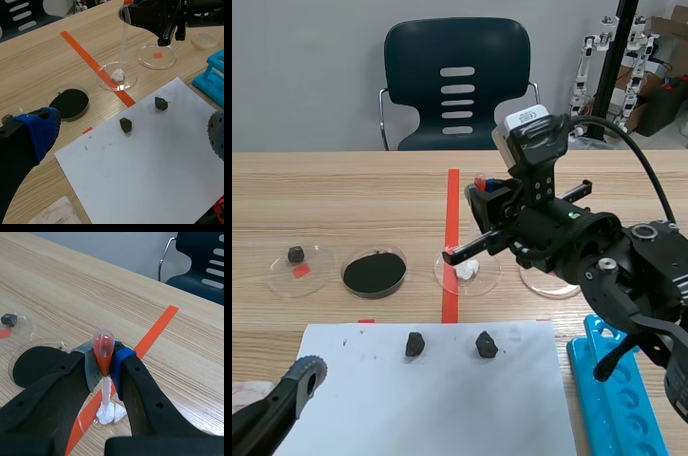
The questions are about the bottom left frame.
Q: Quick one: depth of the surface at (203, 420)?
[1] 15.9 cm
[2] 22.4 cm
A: [2] 22.4 cm
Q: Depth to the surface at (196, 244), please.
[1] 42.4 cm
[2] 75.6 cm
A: [2] 75.6 cm
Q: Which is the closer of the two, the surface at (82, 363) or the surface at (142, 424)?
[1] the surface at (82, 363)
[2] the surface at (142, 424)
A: [2] the surface at (142, 424)
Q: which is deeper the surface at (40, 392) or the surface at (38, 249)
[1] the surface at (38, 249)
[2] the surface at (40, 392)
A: [1] the surface at (38, 249)
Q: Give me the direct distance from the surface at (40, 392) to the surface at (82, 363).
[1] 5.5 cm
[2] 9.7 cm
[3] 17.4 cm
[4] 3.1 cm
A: [4] 3.1 cm
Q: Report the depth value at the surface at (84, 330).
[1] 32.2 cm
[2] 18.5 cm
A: [1] 32.2 cm
